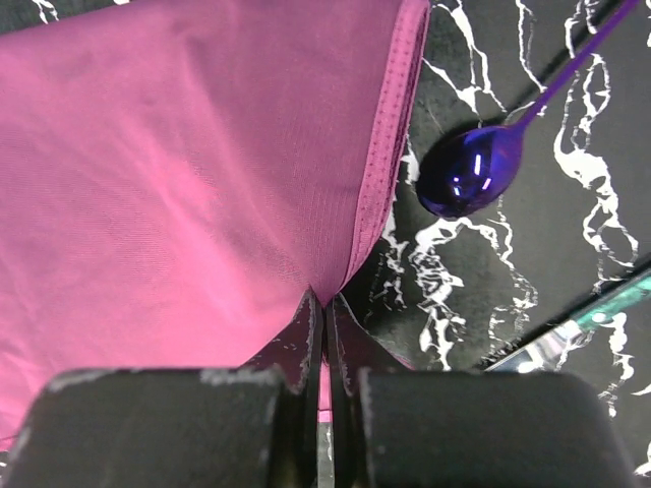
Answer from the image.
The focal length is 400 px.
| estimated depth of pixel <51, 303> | 238 millimeters |
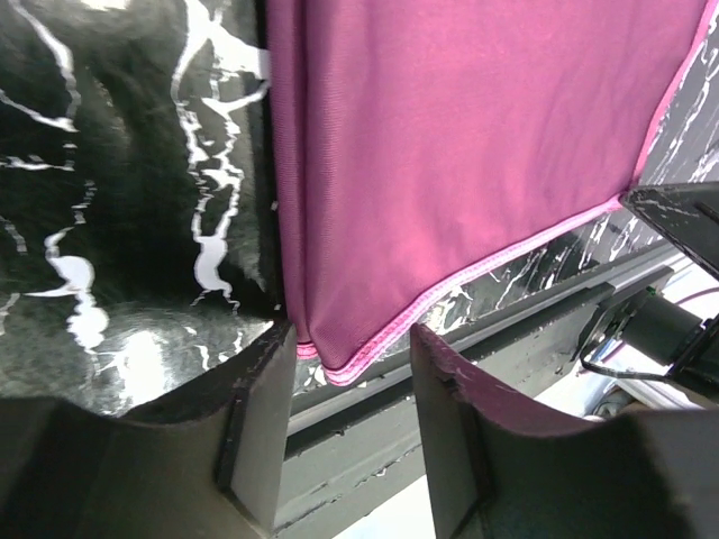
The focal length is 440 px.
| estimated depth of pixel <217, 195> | 114 millimeters |
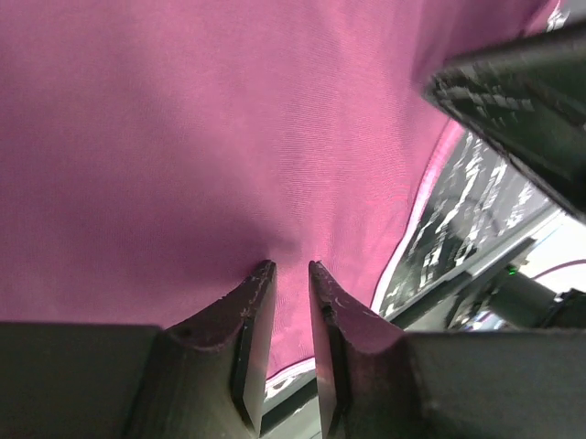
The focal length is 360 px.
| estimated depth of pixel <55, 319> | 101 millimeters |
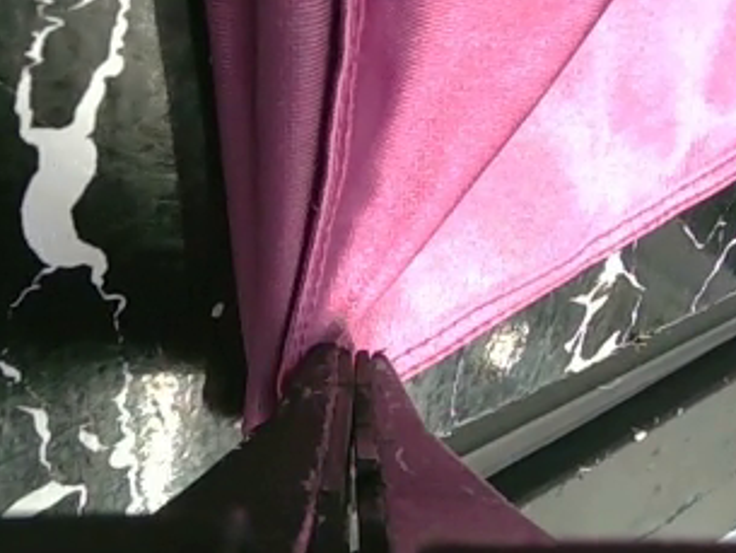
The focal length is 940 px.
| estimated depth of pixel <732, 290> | 269 millimeters |
